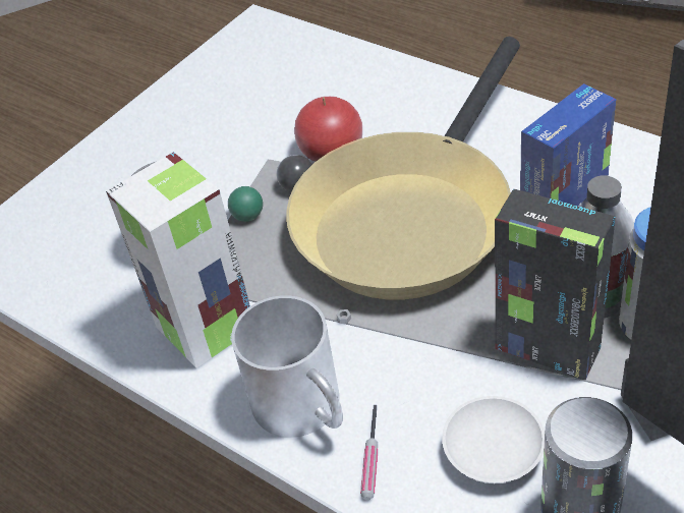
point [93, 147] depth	129.8 cm
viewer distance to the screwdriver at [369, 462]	92.0 cm
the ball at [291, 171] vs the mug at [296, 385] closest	The mug
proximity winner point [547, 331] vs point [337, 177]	Point [547, 331]
